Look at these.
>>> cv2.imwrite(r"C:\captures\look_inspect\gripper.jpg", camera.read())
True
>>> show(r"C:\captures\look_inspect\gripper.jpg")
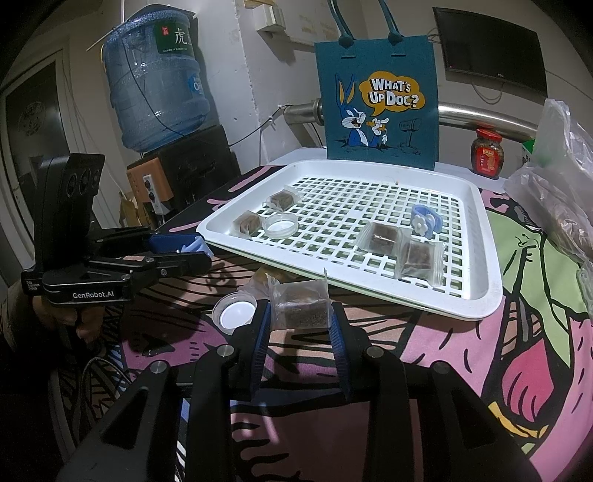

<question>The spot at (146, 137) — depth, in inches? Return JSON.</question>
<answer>{"estimate_in": 16.0}</answer>
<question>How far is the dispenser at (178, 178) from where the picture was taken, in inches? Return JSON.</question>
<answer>{"estimate_in": 18.2}</answer>
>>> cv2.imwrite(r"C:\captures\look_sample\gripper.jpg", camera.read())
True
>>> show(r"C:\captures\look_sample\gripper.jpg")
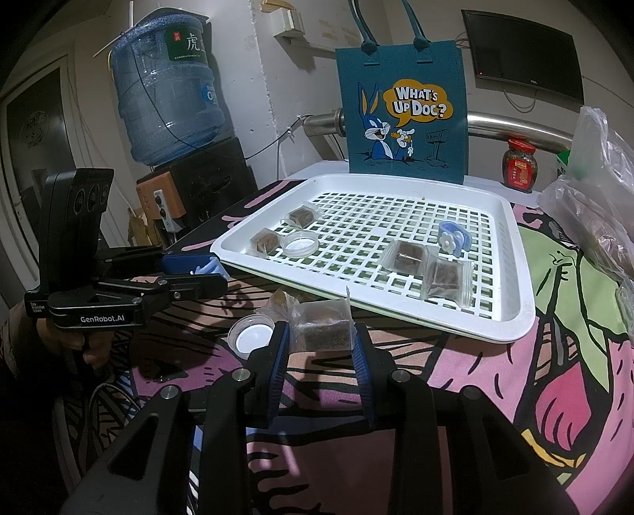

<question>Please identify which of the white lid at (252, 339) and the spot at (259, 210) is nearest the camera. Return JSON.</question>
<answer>{"estimate": "white lid at (252, 339)"}</answer>
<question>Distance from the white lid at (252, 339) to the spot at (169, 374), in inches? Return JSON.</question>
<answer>{"estimate_in": 3.4}</answer>
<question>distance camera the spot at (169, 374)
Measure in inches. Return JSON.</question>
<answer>{"estimate_in": 6.6}</answer>
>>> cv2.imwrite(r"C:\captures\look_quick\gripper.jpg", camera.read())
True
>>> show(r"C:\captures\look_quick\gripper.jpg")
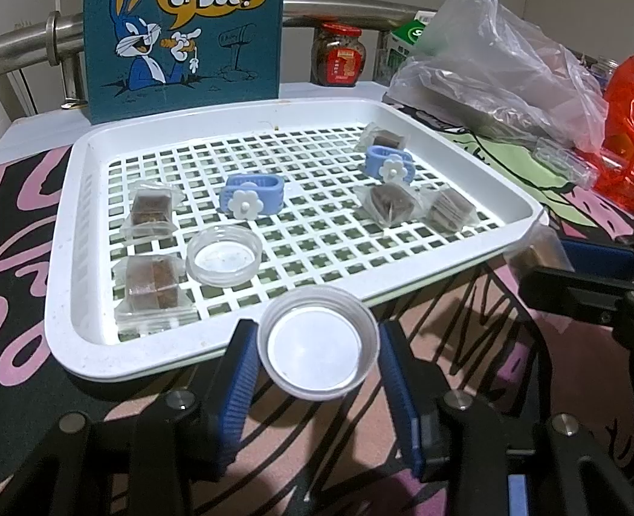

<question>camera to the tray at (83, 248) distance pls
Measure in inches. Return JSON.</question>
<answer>{"estimate_in": 7.1}</answer>
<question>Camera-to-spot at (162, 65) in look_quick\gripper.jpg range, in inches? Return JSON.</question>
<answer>{"estimate_in": 15.3}</answer>
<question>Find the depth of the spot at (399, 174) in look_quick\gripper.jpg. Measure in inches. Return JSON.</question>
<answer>{"estimate_in": 11.2}</answer>
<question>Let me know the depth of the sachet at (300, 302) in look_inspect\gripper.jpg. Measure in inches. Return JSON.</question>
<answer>{"estimate_in": 4.7}</answer>
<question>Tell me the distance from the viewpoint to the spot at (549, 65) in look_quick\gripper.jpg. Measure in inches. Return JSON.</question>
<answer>{"estimate_in": 15.3}</answer>
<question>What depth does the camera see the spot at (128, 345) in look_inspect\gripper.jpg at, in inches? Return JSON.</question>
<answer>{"estimate_in": 6.7}</answer>
